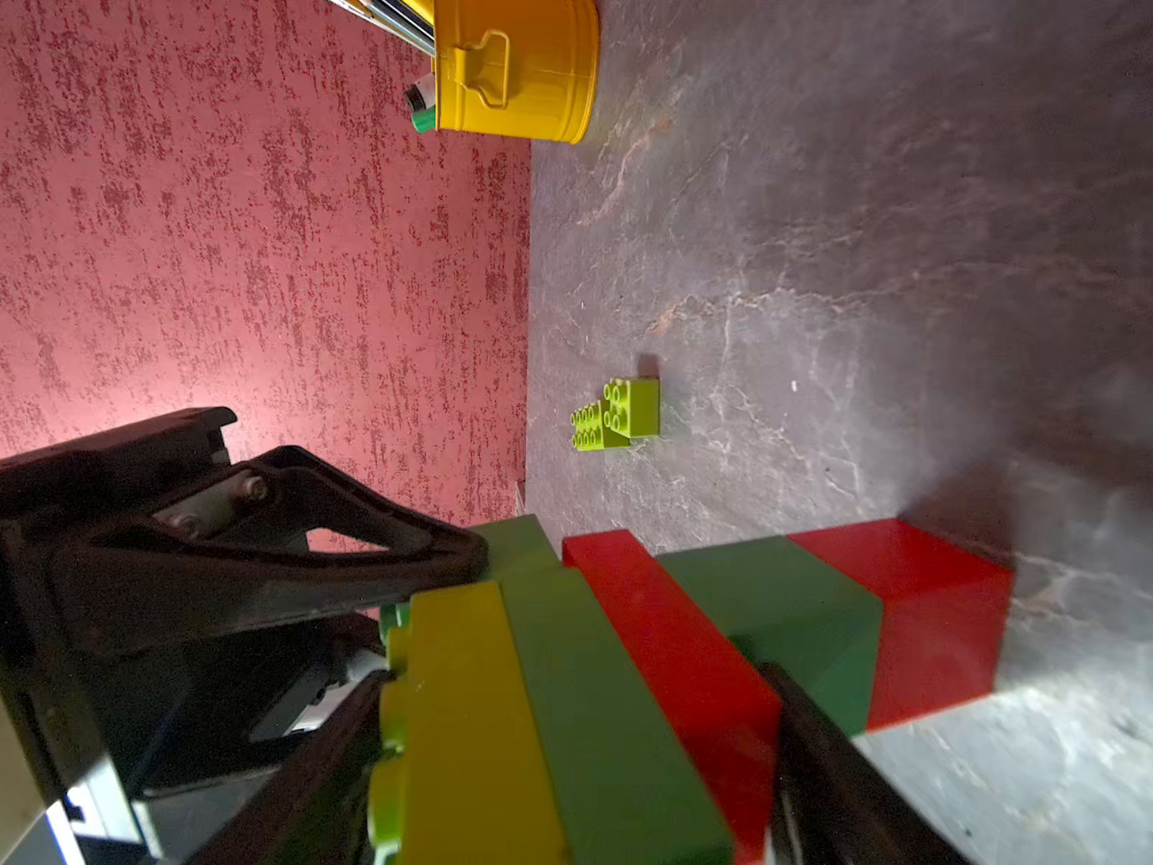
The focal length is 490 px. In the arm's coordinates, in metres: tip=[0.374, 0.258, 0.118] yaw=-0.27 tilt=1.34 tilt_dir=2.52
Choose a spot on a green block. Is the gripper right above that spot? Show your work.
Green block: pixel (633, 674)
Where the gripper would land: (965, 634)
Error right in the picture ≈ 0.016 m (measured parallel to the ground, though from here the point appears left of the landing spot)
Error up in the picture ≈ 0.014 m (measured parallel to the ground, though from here the point appears below the landing spot)
Picture right, in the arm's axes = (cos(yaw), sin(yaw)) = (cos(-0.27), sin(-0.27)) = (0.964, -0.267)
Picture up, in the arm's axes = (-sin(yaw), cos(yaw)) = (0.267, 0.964)
Move = error right × picture right + error up × picture up = 0.016 × (0.964, -0.267) + 0.014 × (0.267, 0.964) = (0.019, 0.009) m
Goal = tip + move = (0.374, 0.258) + (0.019, 0.009) = (0.393, 0.267) m
Length of the move = √(0.019² + 0.009²) = 0.021 m
Lined up (within 0.02 m)? 0.021 ≥ 0.02, so no
